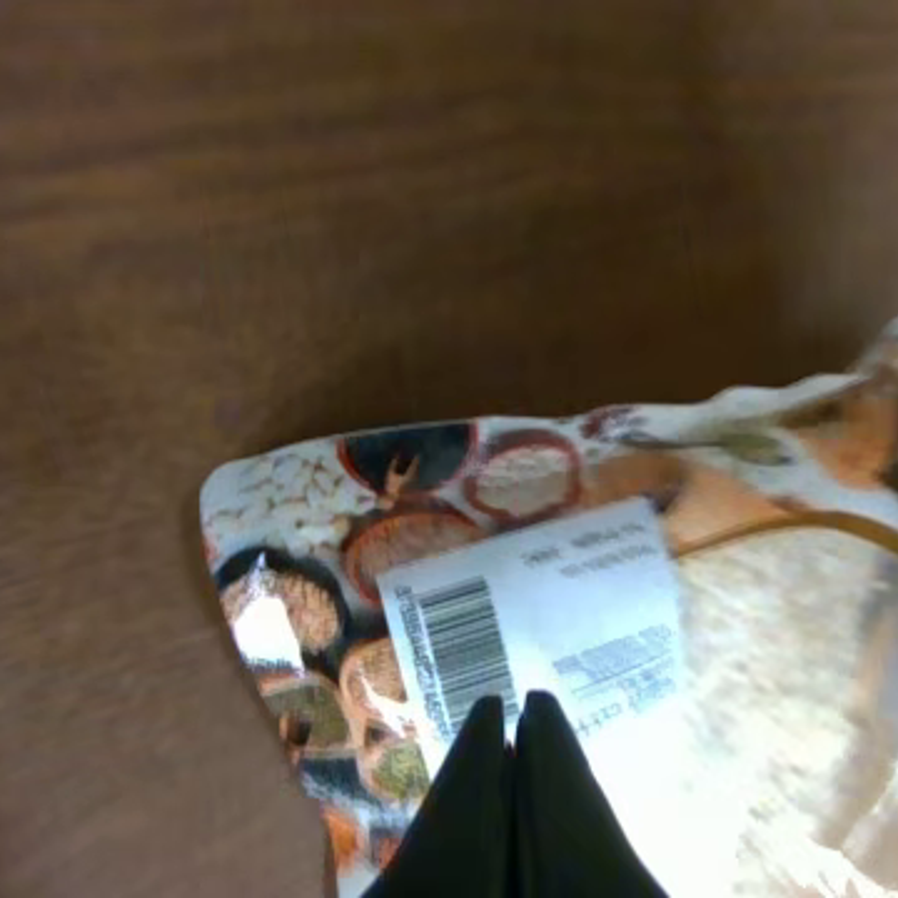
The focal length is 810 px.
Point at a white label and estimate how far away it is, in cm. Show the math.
Position in the image: (537, 609)
Edge pixels: (404, 683), (678, 606)
Span in the image = √((678 - 404)² + (683 - 606)²) = 285 px
Real span ≈ 5.1 cm
Distance = focal length · real span / span in the image = 810 · 5.1 / 285 = 14.5 cm
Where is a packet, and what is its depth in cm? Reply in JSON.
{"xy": [632, 557], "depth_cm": 14.7}
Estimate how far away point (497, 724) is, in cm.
8.6
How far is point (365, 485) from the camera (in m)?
0.14
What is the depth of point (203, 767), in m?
0.14
